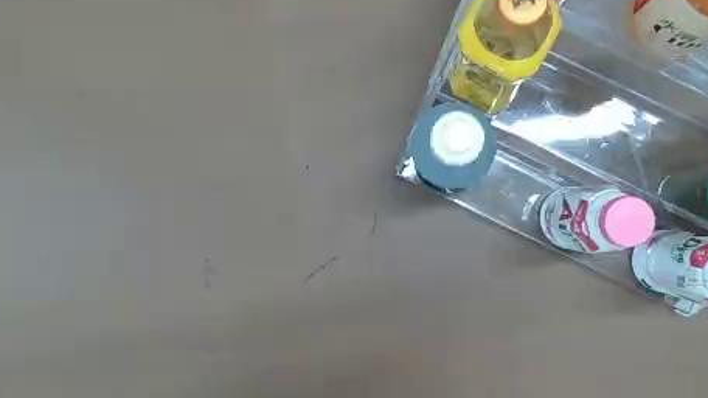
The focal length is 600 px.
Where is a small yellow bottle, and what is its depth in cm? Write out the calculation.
Pixel: (510, 30)
Edge pixels: (464, 19), (541, 64)
Size in the image = sqrt((541 - 464)^2 + (64 - 19)^2) = 89 px
True size: about 5.8 cm
Depth = focal length * true size / size in the image = 600 * 5.8 / 89 = 39.1 cm
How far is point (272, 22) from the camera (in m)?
0.66
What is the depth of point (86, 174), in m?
0.68
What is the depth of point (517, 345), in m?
0.67
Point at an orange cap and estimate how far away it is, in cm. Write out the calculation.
Pixel: (524, 0)
Edge pixels: (499, 1), (547, 1)
Size in the image = 547 - 499 = 48 px
True size: about 2.8 cm
Depth = focal length * true size / size in the image = 600 * 2.8 / 48 = 35.0 cm
